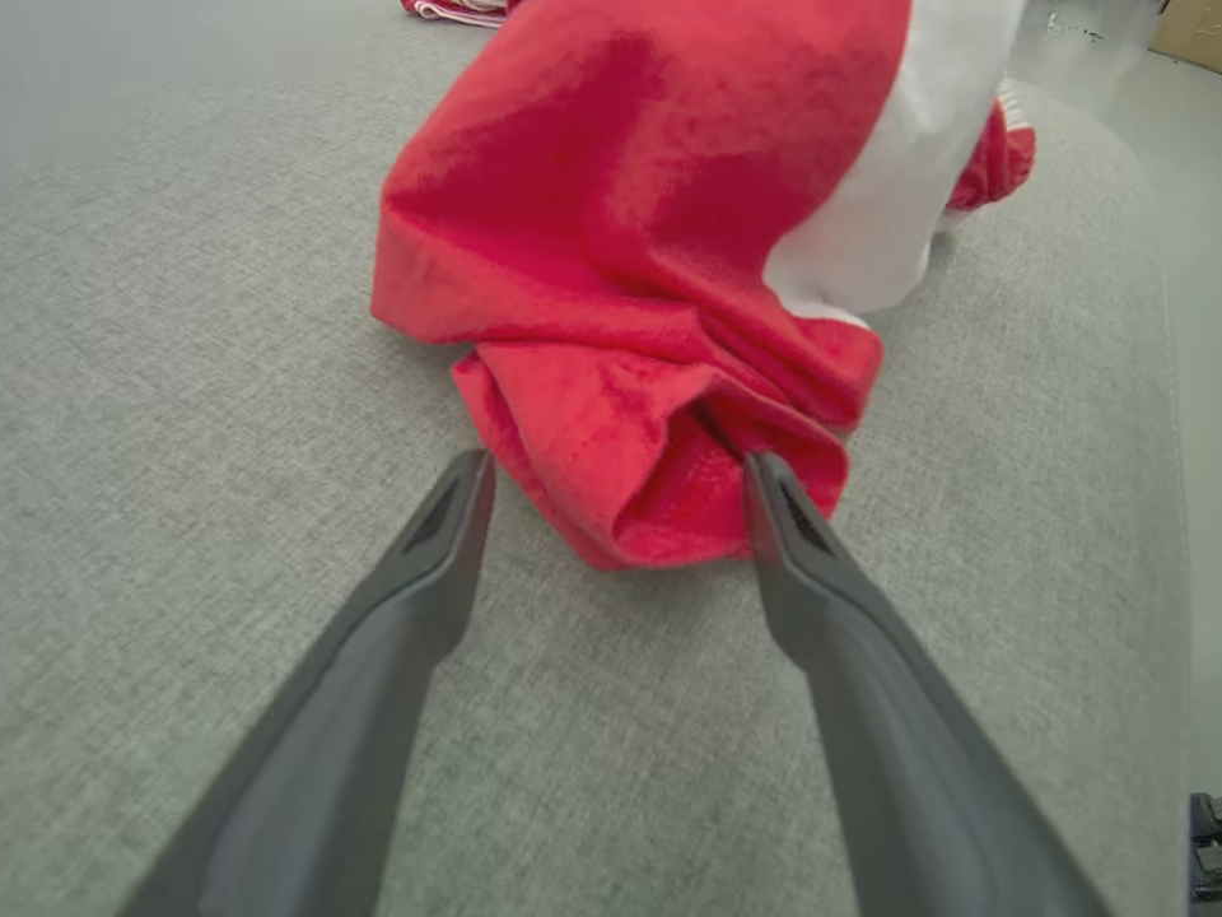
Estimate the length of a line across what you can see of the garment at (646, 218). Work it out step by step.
True size ≈ 9.8 cm
Endpoints: (421, 128), (872, 309)
Size in the image = √((872 − 421)² + (309 − 128)²) = 486 px
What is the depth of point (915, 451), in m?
0.154
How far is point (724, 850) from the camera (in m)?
0.096
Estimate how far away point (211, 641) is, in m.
0.102
